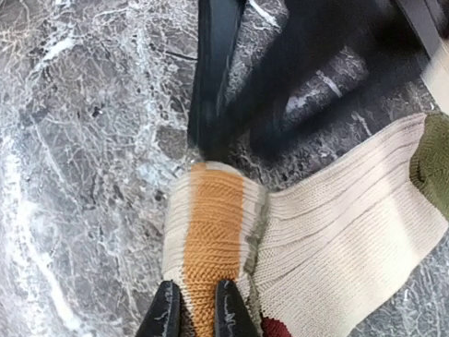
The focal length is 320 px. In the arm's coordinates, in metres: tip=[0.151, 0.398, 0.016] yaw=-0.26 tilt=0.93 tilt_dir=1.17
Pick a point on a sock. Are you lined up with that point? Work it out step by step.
Sock: pixel (349, 232)
Going straight down, the gripper lands at: (190, 292)
Offset right in the picture ≈ 0.073 m
Offset up in the picture ≈ 0.022 m
Picture right, in the arm's axes = (cos(yaw), sin(yaw)) = (cos(-0.26), sin(-0.26)) = (0.966, -0.257)
Picture up, in the arm's axes = (-sin(yaw), cos(yaw)) = (0.257, 0.966)
Move = offset right × picture right + offset up × picture up = 0.073 × (0.966, -0.257) + 0.022 × (0.257, 0.966) = (0.076, 0.002) m
New position = tip + move = (0.151, 0.398) + (0.076, 0.002) = (0.227, 0.400) m
Length of the move = √(0.076² + 0.002²) = 0.076 m
Lined up (within 0.02 m)? 0.076 ≥ 0.02, so no
